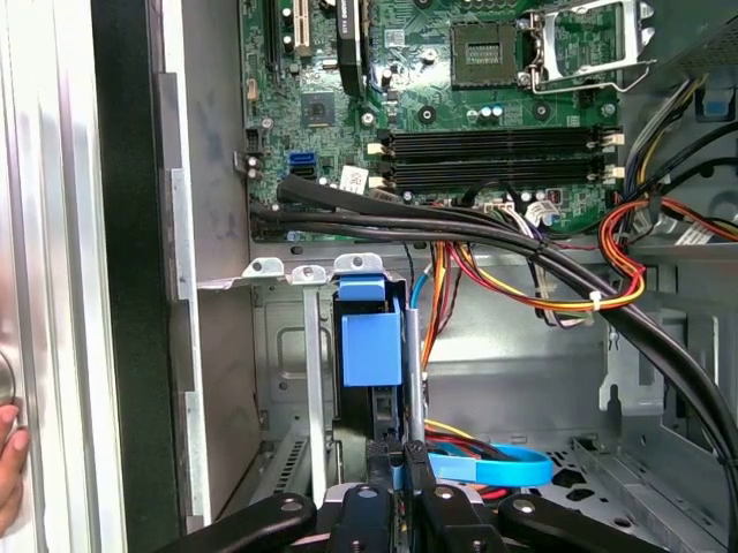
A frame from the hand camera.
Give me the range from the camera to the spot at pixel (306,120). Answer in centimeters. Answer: around 29.9 centimeters
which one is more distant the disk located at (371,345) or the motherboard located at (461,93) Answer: the motherboard
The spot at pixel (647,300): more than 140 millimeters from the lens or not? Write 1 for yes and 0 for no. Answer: 1
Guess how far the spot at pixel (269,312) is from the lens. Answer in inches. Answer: around 12.6 inches
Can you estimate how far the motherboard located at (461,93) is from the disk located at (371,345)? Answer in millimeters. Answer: around 206 millimeters
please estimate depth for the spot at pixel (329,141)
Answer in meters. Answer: around 0.299 meters
